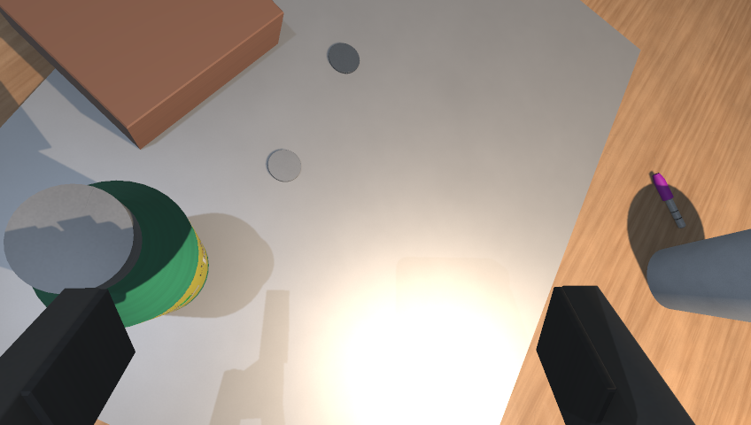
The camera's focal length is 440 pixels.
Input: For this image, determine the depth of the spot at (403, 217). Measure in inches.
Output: 12.8 inches
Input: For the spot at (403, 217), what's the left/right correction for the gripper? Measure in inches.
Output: Right 1.2 inches
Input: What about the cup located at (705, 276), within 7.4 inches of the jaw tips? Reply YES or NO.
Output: NO
